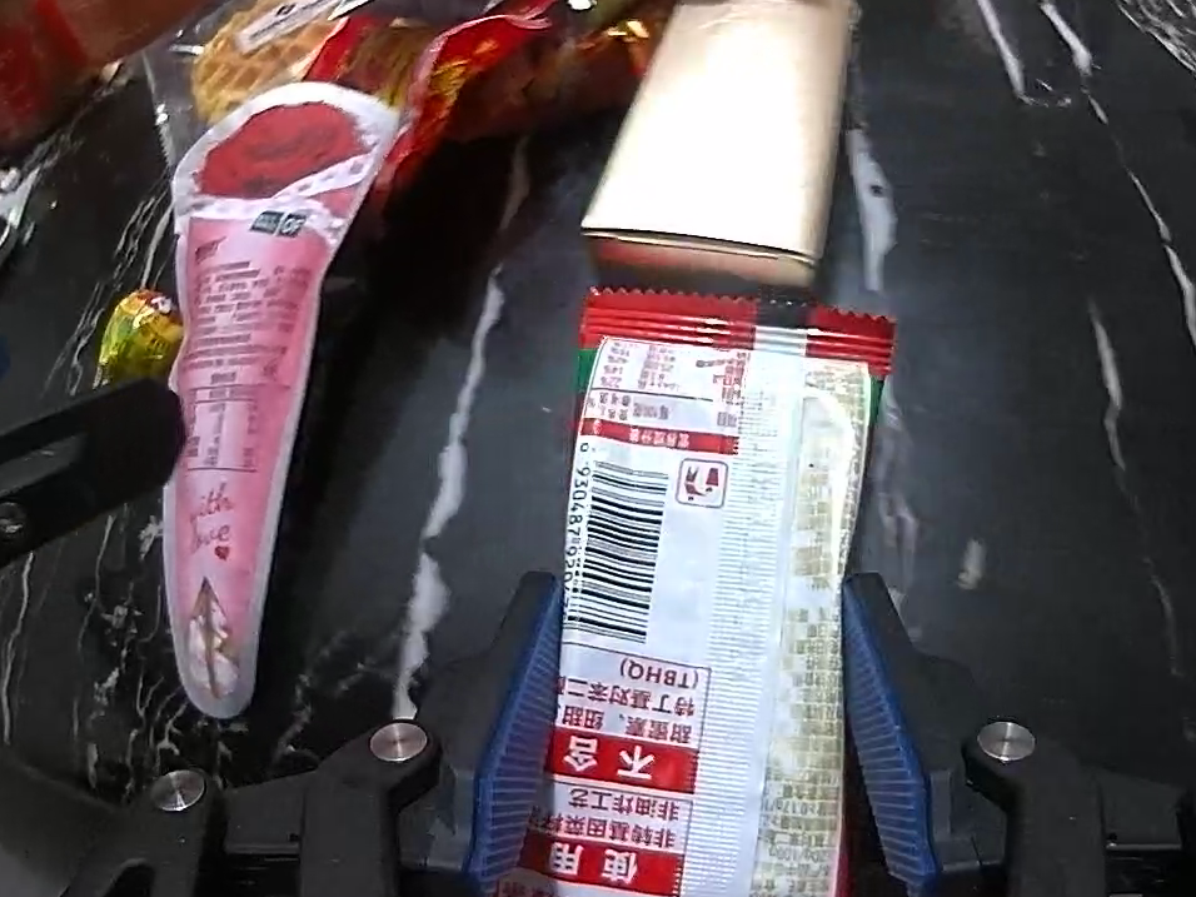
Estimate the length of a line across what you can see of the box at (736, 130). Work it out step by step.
Physical span ≈ 4.5 cm
Edge pixels: (628, 116), (837, 143)
Span in pixels = √((837 - 628)² + (143 - 116)²) = 211 px
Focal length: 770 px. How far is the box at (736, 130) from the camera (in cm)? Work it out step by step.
Depth = focal length × physical span / span in pixels = 770 × 4.5 / 211 = 16.4 cm
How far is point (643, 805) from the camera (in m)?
0.102
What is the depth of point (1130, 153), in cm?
20.3
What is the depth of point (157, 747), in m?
0.129
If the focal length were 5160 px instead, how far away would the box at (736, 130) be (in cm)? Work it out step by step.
Depth = focal length × physical span / span in pixels = 5160 × 4.5 / 211 = 110.0 cm
